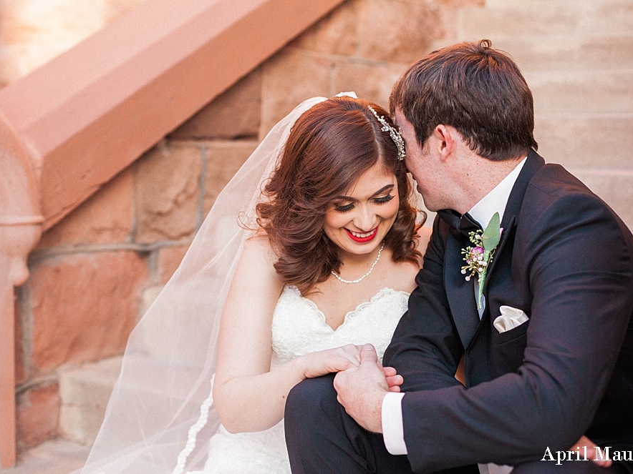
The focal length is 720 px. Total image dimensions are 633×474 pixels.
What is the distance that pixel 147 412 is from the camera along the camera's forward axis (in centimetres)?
251

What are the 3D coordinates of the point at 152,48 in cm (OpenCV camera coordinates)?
(-69, -79, 301)

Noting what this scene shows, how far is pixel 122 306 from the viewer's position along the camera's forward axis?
3.07m

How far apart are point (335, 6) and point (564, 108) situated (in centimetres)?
130

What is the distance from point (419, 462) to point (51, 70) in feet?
7.40

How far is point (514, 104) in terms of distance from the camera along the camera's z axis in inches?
77.0

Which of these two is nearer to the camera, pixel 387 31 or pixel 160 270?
pixel 160 270

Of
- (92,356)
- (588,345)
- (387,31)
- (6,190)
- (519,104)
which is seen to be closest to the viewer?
(588,345)

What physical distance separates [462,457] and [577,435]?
0.83 ft

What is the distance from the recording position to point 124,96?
2.88 metres

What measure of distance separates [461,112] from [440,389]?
0.77m

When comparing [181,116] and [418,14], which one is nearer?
[181,116]

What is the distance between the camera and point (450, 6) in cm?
449

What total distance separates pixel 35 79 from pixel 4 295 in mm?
936

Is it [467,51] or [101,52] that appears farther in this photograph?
[101,52]

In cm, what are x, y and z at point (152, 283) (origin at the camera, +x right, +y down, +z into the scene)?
(-73, 21, 318)

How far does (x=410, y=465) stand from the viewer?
1.80m

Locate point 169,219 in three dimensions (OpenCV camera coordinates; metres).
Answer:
(-0.65, -0.08, 3.18)

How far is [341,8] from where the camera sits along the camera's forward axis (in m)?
3.79

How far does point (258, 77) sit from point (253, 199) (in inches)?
41.3

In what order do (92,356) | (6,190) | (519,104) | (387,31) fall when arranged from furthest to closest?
(387,31) > (92,356) > (6,190) > (519,104)

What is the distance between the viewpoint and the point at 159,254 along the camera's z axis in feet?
10.4

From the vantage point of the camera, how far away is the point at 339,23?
3.80 meters
